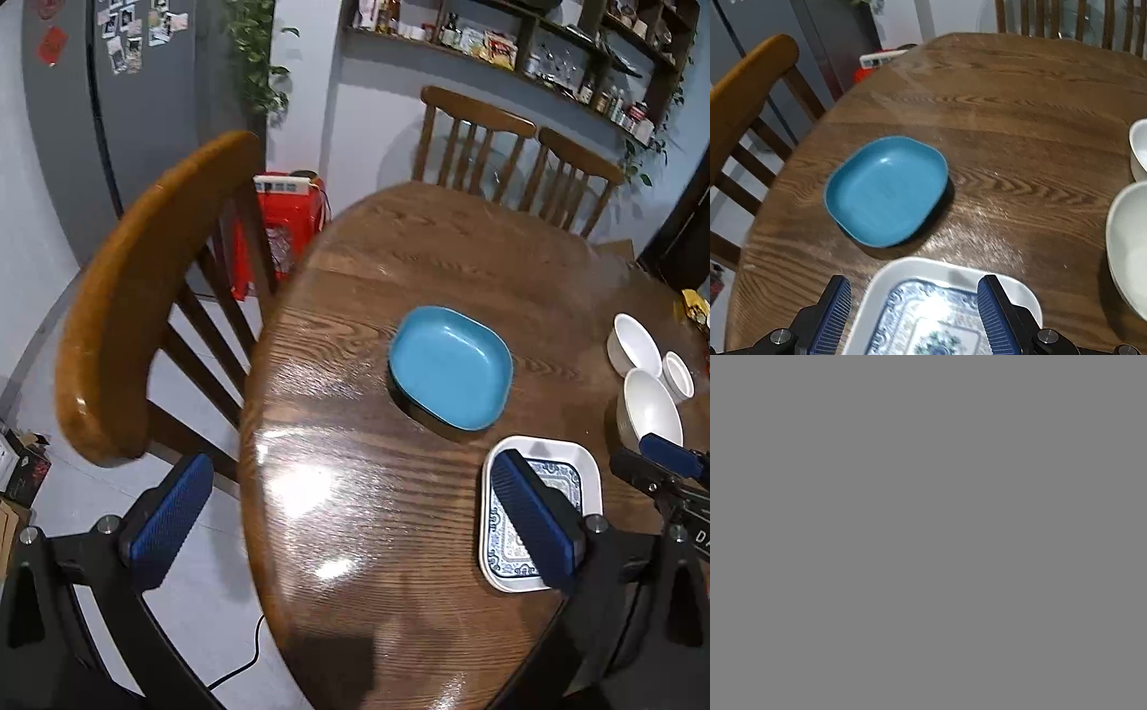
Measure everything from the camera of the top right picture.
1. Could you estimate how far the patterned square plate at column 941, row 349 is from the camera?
approx. 20.1 centimetres
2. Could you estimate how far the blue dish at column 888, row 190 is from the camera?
approx. 32.0 centimetres
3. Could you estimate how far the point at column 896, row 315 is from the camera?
approx. 22.3 centimetres
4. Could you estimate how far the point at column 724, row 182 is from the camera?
approx. 37.1 centimetres
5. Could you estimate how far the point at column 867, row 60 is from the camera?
approx. 114.4 centimetres
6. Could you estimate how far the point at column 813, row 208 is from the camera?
approx. 32.6 centimetres
